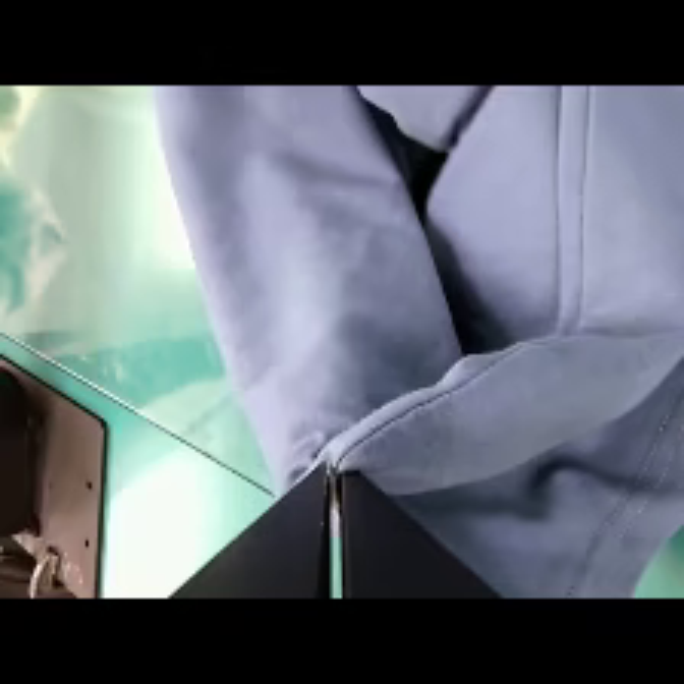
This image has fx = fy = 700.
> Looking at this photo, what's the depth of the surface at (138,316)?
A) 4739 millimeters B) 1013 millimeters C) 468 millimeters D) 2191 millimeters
C
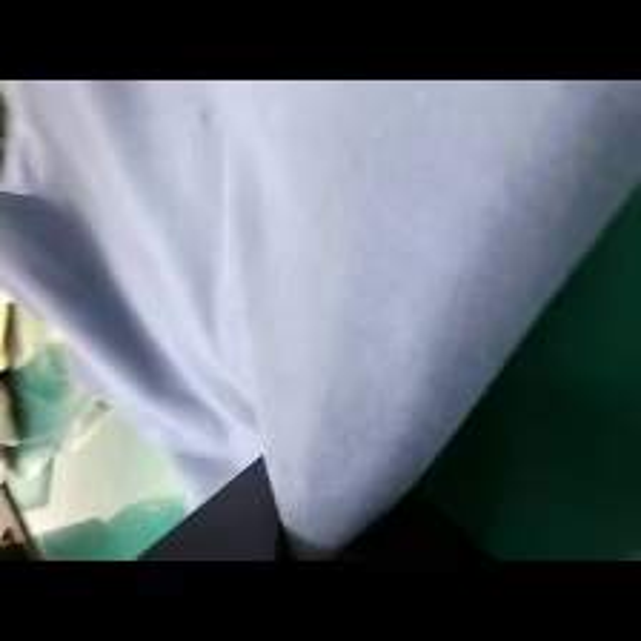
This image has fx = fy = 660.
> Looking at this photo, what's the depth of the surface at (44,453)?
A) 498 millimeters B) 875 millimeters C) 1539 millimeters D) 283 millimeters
A
